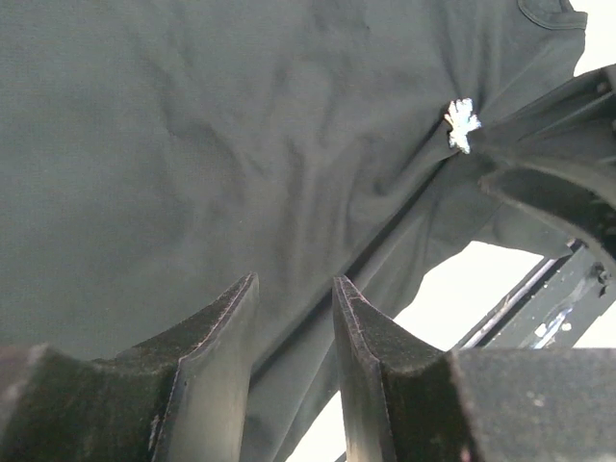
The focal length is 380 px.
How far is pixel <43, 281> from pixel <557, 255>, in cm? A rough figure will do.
Approximately 45 cm

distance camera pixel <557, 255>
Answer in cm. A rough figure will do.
Approximately 40 cm

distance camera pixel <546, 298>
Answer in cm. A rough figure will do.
Approximately 42 cm

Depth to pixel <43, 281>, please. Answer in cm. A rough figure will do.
Approximately 18 cm

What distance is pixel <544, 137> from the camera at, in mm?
Approximately 216 mm

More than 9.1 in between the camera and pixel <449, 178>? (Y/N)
Y

